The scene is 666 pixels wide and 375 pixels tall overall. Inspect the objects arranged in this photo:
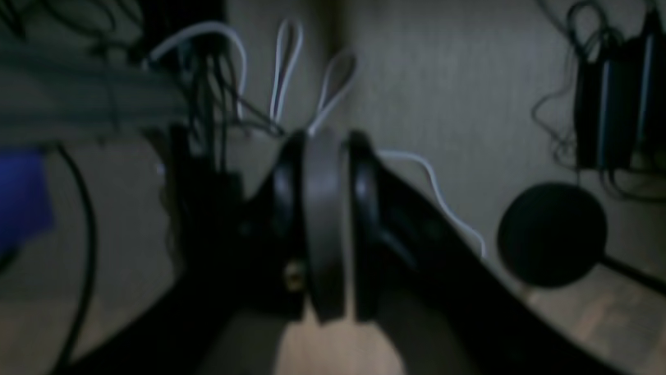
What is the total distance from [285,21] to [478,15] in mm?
235

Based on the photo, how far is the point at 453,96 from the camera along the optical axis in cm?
56.6

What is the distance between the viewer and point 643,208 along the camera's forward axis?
2.133 feet

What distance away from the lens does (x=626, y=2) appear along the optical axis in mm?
571

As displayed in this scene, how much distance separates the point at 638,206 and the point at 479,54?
0.340 metres

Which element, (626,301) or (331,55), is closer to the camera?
(331,55)

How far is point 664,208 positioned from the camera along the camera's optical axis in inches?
25.74

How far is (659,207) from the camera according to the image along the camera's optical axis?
65.3 cm

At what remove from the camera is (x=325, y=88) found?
54.6 centimetres

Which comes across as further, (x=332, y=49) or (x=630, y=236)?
(x=630, y=236)

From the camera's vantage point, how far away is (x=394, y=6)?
539 mm

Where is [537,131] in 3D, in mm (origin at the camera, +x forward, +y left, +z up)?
(587, -269, 73)

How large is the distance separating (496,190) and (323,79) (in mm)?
269

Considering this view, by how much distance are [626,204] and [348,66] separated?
1.496 ft

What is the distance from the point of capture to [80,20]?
50.8 centimetres

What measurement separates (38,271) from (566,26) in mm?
749

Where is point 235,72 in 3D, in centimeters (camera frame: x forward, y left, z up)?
(53.1, 11.4, 13.4)

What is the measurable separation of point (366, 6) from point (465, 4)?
0.400 feet

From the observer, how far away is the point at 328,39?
53.7cm

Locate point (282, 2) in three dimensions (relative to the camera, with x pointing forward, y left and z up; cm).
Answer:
(52.4, 5.8, 21.2)
